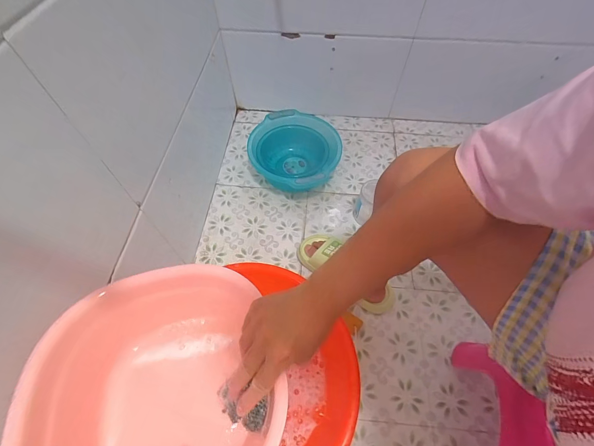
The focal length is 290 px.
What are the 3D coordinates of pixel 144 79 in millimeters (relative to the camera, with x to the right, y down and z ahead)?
(-578, -545, 1107)

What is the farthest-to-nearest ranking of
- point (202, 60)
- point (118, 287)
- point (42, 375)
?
point (202, 60) > point (118, 287) > point (42, 375)

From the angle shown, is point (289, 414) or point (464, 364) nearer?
point (289, 414)

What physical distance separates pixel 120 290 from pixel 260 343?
0.613ft

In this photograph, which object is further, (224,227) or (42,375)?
(224,227)

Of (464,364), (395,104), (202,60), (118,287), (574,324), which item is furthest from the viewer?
(395,104)

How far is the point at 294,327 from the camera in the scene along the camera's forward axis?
0.906 feet

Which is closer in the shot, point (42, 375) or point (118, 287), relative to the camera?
point (42, 375)

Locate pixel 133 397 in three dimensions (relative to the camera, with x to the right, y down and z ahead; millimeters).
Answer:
(-181, 194, 324)

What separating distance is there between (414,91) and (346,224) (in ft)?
2.113

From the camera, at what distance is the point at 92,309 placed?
324mm

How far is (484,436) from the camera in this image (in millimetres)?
614

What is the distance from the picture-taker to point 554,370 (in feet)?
0.791

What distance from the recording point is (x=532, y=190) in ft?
0.747

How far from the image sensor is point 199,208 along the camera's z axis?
3.133 feet

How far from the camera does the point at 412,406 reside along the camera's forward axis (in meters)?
0.636

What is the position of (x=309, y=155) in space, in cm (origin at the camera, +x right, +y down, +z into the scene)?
(4.5, -24.0, 103.1)

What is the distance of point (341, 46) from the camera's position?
3.089 feet

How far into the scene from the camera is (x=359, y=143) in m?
1.083

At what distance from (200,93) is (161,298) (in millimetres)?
935

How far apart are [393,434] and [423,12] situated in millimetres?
1041

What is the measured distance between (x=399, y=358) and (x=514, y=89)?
1.031 m

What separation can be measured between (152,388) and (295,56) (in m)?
1.033
